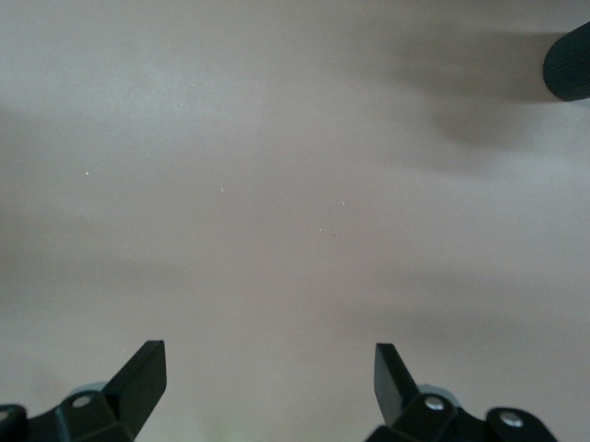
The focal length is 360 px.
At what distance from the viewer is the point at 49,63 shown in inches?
21.65

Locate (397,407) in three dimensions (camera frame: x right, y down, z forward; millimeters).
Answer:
(33, 62, 118)

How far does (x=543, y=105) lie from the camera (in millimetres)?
527

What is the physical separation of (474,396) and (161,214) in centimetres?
61.1

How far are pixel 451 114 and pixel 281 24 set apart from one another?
0.943 ft

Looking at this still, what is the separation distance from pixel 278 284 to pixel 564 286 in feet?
1.51

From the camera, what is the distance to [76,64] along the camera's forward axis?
548 mm

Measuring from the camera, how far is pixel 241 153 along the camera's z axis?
1.834ft

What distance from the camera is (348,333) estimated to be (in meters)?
0.60

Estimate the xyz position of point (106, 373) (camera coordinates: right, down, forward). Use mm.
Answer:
(-340, 270, 631)

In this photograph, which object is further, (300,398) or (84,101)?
(300,398)

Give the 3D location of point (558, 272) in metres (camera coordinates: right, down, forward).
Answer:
(0.418, 0.080, 0.565)

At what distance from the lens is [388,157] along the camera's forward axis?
55.0 cm

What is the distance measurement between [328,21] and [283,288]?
1.370 feet

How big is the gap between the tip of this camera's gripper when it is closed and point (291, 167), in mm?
422

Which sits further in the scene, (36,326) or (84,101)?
(36,326)

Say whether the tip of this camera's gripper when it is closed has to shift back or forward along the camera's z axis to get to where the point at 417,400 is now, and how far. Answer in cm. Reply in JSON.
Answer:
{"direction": "back", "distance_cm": 5.6}

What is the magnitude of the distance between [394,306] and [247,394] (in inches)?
11.79

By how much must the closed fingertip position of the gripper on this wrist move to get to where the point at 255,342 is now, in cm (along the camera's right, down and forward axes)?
(-6.0, 14.5, 44.5)

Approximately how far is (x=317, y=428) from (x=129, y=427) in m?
0.60

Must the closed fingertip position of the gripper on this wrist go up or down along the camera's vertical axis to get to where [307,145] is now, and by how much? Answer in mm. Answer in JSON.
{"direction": "up", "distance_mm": 178}

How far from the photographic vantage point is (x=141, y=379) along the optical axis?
0.13 meters

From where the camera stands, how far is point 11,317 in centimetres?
62.1

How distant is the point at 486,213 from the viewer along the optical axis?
55.6 cm
